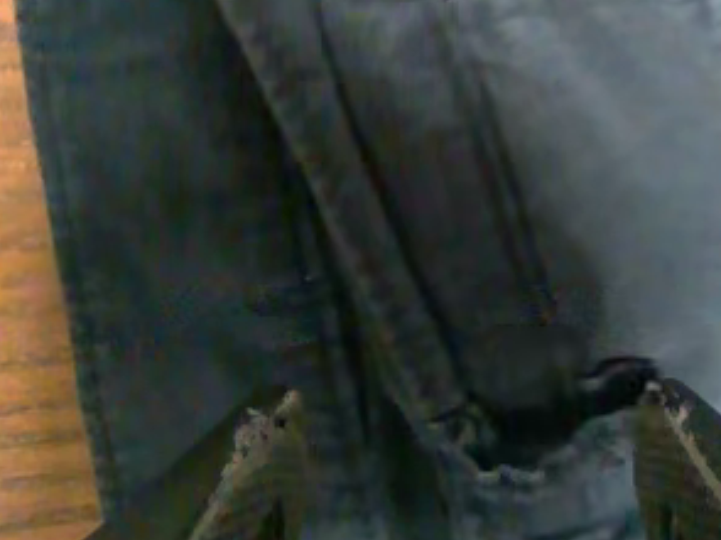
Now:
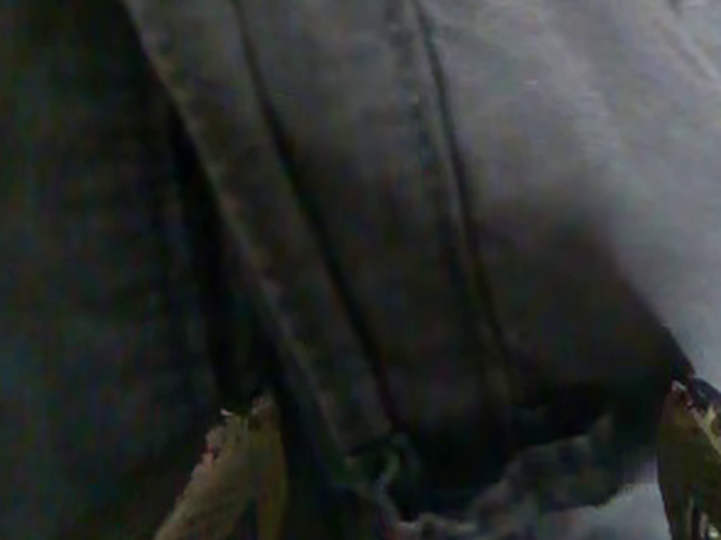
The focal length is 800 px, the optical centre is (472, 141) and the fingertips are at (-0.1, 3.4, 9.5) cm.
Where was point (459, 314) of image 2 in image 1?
[519, 295]
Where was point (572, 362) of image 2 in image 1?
[616, 332]
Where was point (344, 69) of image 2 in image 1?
[413, 97]
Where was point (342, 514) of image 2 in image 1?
[435, 468]
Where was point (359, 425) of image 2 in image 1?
[438, 396]
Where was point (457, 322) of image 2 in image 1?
[518, 302]
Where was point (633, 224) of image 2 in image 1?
[652, 211]
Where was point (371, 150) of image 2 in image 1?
[437, 162]
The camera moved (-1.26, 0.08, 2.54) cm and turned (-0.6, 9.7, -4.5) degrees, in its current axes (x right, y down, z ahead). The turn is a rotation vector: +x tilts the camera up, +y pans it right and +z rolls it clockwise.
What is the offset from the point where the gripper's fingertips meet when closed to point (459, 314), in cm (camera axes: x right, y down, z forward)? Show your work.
Match in image 1: (519, 295)
Lens distortion: small
Without the rotation = (519, 295) rotated by (0.6, -9.7, 4.5) degrees = (371, 285)
Parallax in x = 371 - 459 = -88 px
Pixels from centre = 371 - 472 = -101 px
Depth = (focal length · move right - pixels from centre · move ahead) / parallax = (800 · (-1.26) - (-101) · 2.54) / (-88) = (-1008 - (-256.54)) / (-88) = -751.46 / (-88) = 8.5 cm
Right of the camera = (x - centre x) · depth / focal length = (459 - 472) · 8.5 / 800 = -0.1 cm
Down from the camera = (y - centre y) · depth / focal length = (314 - 141) · 8.5 / 800 = 1.8 cm
Offset = (right, down, depth) - fingertips = (-0.1, 1.8, 8.5) - (-0.1, 3.4, 9.5) = (0.0, -1.6, -1.0) cm
Between the fingers? maybe
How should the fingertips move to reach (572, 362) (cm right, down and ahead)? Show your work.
Match in image 1: (616, 332)
Lens distortion: small
Without the rotation = (616, 332) rotated by (0.6, -9.7, 4.5) degrees = (464, 326)
Parallax in x = 464 - 572 = -108 px
Pixels from centre = 464 - 472 = -8 px
Depth = (focal length · move right - pixels from centre · move ahead) / parallax = (800 · (-1.26) - (-8) · 2.54) / (-108) = (-1008 - (-20.32)) / (-108) = -987.68 / (-108) = 9.1 cm
Right of the camera = (x - centre x) · depth / focal length = (572 - 472) · 9.1 / 800 = 1.1 cm
Down from the camera = (y - centre y) · depth / focal length = (362 - 141) · 9.1 / 800 = 2.5 cm
Offset = (right, down, depth) - fingertips = (1.1, 2.5, 9.1) - (-0.1, 3.4, 9.5) = (1.2, -0.9, -0.4) cm
Between the fingers? yes
